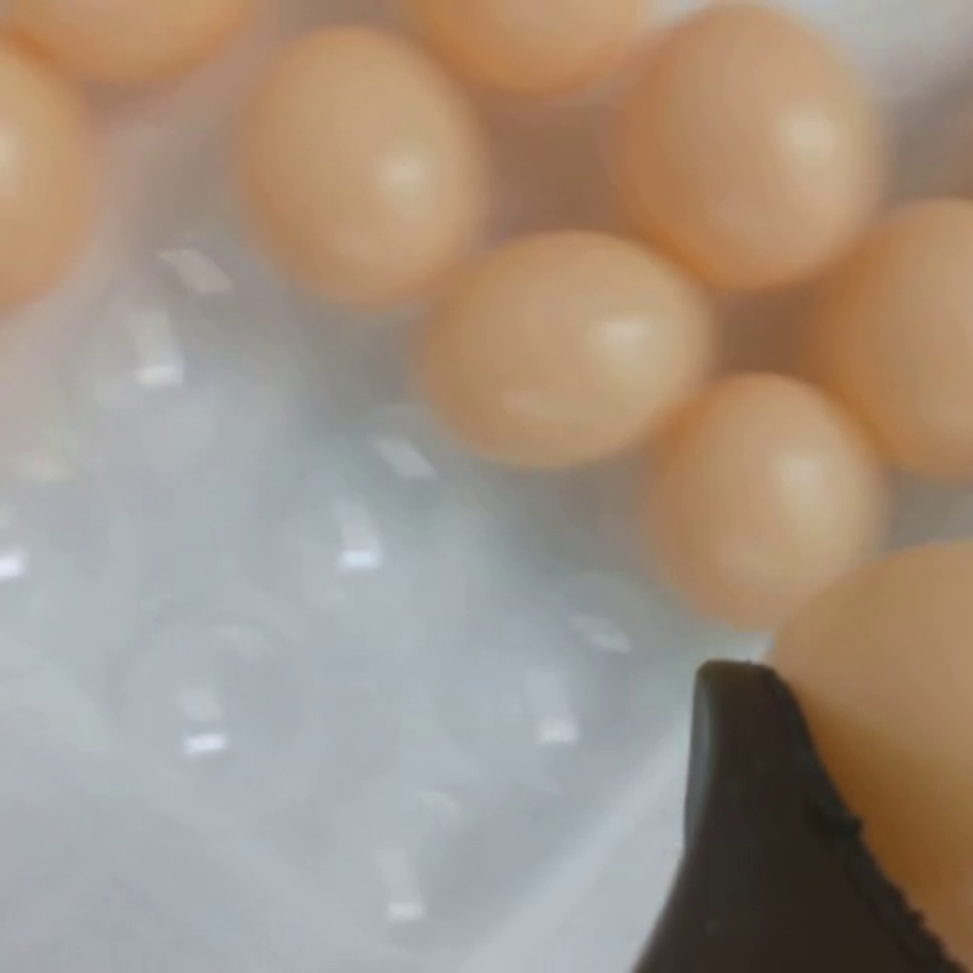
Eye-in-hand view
> is the egg at (568, 343) thinner than 8 cm across
True or false?
true
> What's the distance to the egg at (568, 343) from the camera position? [centimetres]
The egg at (568, 343) sits about 20.7 cm away.
